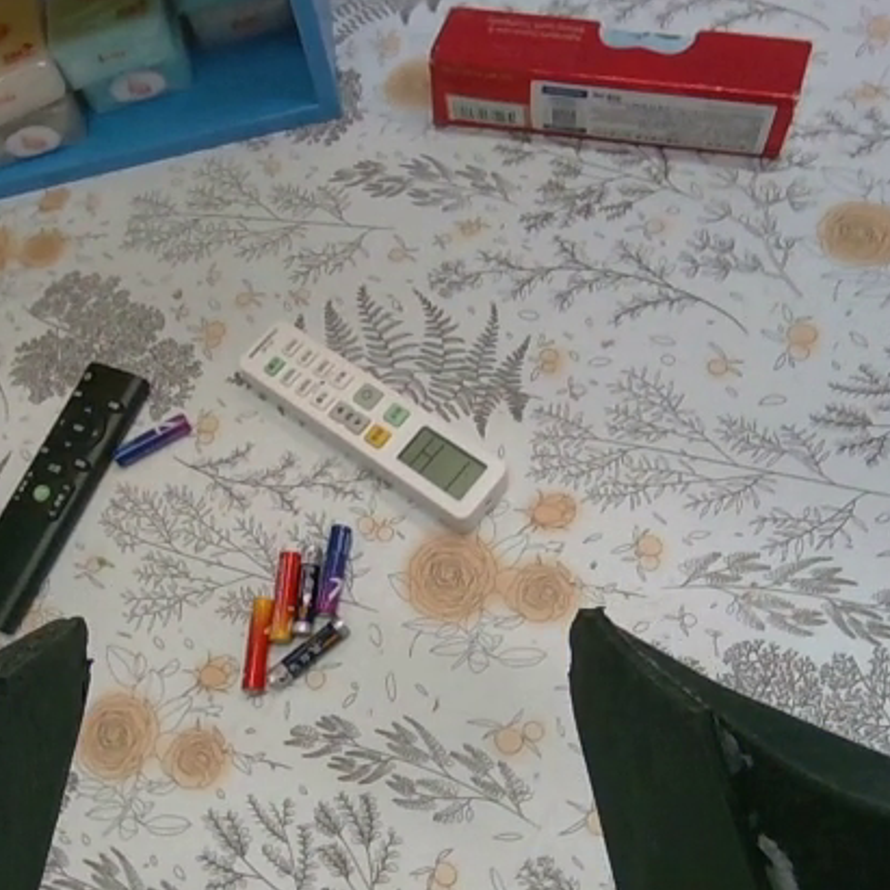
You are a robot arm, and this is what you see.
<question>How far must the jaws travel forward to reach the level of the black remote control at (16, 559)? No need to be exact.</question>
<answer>18cm</answer>
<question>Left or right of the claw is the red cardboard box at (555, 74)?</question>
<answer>right</answer>
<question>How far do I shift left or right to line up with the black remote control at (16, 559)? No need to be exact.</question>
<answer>left: 16cm</answer>
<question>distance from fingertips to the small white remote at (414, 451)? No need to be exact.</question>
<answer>26cm</answer>
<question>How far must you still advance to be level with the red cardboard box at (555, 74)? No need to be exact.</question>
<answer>37cm</answer>
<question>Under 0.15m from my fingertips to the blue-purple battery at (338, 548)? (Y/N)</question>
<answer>N</answer>
